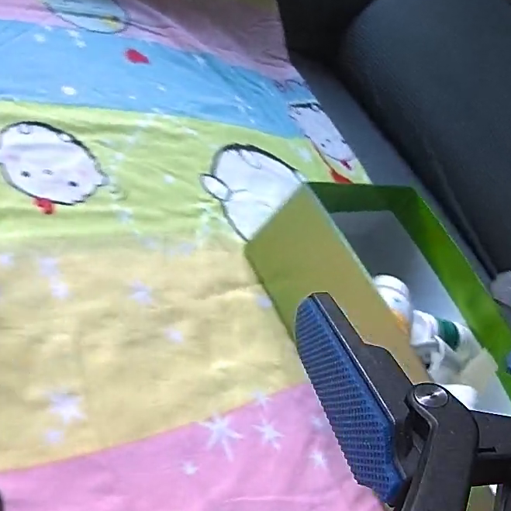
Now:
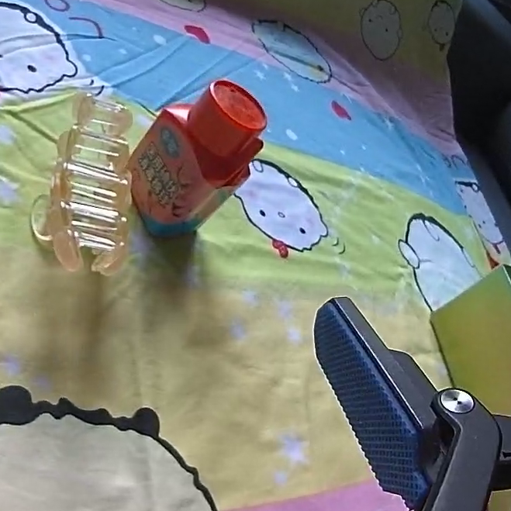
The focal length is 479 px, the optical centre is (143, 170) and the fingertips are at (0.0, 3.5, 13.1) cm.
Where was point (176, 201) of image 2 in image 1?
out of view
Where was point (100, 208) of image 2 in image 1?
out of view
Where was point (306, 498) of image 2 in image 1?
[87, 456]
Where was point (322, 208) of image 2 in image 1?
[100, 157]
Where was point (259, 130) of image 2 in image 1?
out of view
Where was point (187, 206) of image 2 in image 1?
out of view
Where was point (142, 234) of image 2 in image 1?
out of view
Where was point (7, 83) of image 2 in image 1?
out of view
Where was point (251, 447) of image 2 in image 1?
[14, 407]
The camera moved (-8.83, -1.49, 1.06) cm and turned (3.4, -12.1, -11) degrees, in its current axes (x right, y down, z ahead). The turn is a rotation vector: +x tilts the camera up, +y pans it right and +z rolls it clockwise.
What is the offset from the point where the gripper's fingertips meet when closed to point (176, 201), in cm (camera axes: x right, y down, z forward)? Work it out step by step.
Match in image 1: out of view, so can't triangulate
Depth by eye ~ 23.5 cm
Right of the camera = (x - centre x) * depth / focal length = (176 - 143) * 23.5 / 479 = 1.6 cm
Down from the camera = (y - centre y) * depth / focal length = (201 - 170) * 23.5 / 479 = 1.5 cm
Offset = (right, down, depth) - fingertips = (1.6, 1.5, 23.5) - (0.0, 3.5, 13.1) = (1.6, -2.0, 10.4) cm
Between the fingers? no
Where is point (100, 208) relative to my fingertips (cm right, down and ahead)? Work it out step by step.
Match in image 1: out of view, so can't triangulate
Depth by eye ~ 20.3 cm
Right of the camera = (x - centre x) * depth / focal length = (100 - 143) * 20.3 / 479 = -1.8 cm
Down from the camera = (y - centre y) * depth / focal length = (208 - 170) * 20.3 / 479 = 1.6 cm
Offset = (right, down, depth) - fingertips = (-1.8, 1.6, 20.3) - (0.0, 3.5, 13.1) = (-1.8, -1.9, 7.2) cm
Between the fingers? no
